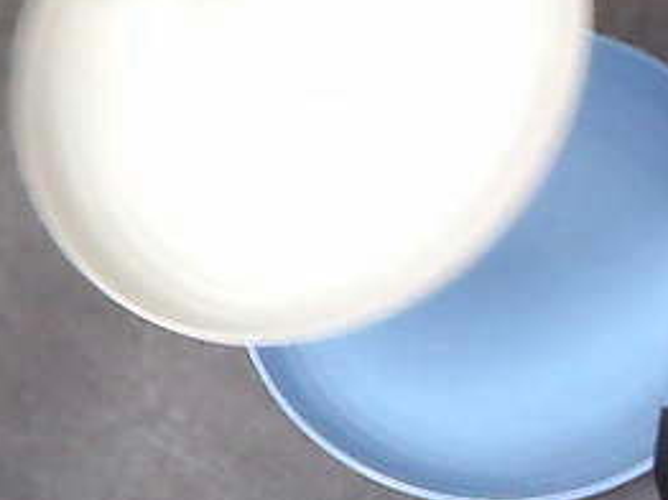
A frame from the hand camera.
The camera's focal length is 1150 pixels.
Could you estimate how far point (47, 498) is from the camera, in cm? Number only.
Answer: 44.6
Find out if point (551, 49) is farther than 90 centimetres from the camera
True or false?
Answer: False.
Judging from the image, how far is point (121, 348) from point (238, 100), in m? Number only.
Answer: 0.133
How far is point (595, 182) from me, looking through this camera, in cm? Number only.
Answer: 46.4
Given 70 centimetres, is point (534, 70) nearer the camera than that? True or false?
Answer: True.
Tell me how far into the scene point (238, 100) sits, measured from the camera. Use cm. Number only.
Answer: 38.9
